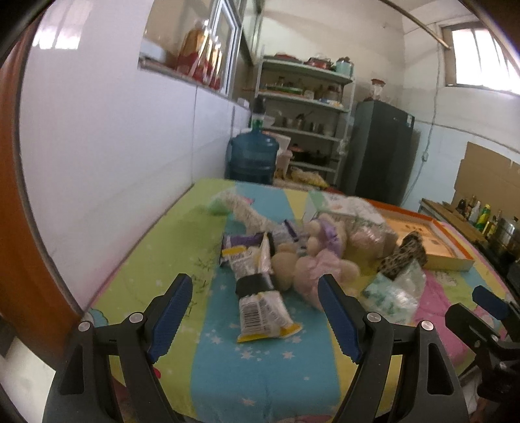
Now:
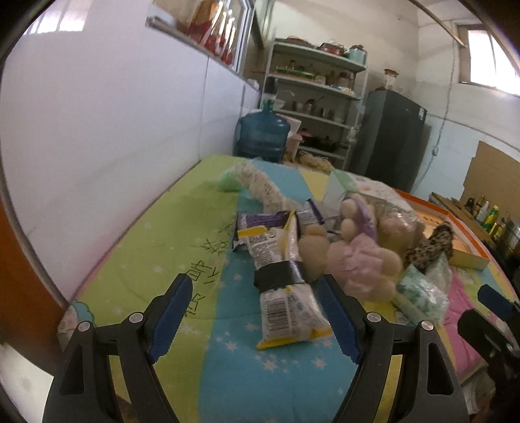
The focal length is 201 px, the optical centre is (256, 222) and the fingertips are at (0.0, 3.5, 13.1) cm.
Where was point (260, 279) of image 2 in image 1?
[239, 288]
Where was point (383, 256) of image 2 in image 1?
[342, 267]
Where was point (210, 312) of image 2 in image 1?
[201, 315]
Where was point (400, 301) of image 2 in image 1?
[366, 305]
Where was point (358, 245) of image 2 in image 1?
[321, 258]
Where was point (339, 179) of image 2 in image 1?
[313, 200]
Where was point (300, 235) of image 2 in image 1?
[273, 251]
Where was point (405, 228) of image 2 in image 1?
[372, 240]
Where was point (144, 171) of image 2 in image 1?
[144, 198]
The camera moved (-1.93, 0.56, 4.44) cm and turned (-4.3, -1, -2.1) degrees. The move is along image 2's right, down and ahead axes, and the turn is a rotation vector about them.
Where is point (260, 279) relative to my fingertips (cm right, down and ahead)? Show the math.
Match in image 1: (239, 288)
Lens distortion: too large to triangulate
Depth by eye ~ 15.4 cm
Right of the camera = (x - centre x) * depth / focal length = (260 - 256) * 15.4 / 201 = 0.3 cm
Down from the camera = (y - centre y) * depth / focal length = (279 - 222) * 15.4 / 201 = 4.4 cm
From the fingertips = (right, down, depth) - fingertips = (0.3, 4.4, 15.4) - (0.0, 3.5, 13.1) = (0.3, 0.9, 2.3) cm
Would closing now pinch that exact spot? no
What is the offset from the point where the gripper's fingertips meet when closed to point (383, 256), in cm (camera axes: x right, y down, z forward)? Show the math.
Match in image 1: (342, 267)
Lens distortion: too large to triangulate
Depth by eye ~ 14.4 cm
Right of the camera ~ 10.8 cm
Down from the camera ~ 2.9 cm
From the fingertips = (right, down, depth) - fingertips = (10.8, 2.9, 14.4) - (0.0, 3.5, 13.1) = (10.8, -0.6, 1.3) cm
Would closing now pinch that exact spot? no
